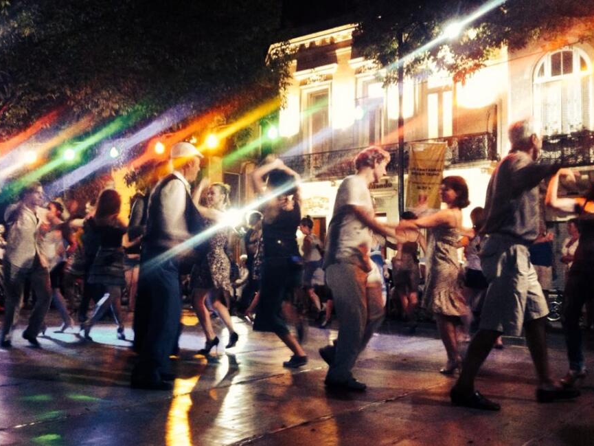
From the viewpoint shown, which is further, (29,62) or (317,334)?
(29,62)

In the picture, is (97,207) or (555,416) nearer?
(555,416)

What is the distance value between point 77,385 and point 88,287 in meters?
3.80

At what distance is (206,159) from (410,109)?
1085cm

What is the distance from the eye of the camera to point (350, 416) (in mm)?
4870

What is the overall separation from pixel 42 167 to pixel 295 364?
22.1m

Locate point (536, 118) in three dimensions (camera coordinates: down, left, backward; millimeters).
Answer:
(-3269, -7505, -22857)

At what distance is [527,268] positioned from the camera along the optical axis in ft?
17.1

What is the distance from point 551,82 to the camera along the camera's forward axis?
2287cm

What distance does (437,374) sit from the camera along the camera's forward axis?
6.77m

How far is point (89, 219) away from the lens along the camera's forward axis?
8944 mm

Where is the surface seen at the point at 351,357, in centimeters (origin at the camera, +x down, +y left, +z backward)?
(105, -42, -568)

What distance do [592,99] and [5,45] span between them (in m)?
16.4

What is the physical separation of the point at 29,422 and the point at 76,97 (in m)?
13.1

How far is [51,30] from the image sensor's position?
14.8m

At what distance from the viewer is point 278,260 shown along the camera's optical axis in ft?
22.9

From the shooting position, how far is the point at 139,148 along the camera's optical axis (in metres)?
23.6

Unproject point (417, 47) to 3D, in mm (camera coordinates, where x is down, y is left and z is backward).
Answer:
(-4139, -2841, -17259)

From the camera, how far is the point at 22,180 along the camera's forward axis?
26.3m

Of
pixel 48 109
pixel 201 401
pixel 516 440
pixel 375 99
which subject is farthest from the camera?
pixel 375 99

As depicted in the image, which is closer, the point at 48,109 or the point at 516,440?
the point at 516,440

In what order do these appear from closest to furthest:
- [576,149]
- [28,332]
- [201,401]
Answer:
1. [201,401]
2. [28,332]
3. [576,149]

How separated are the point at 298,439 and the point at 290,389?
154 cm
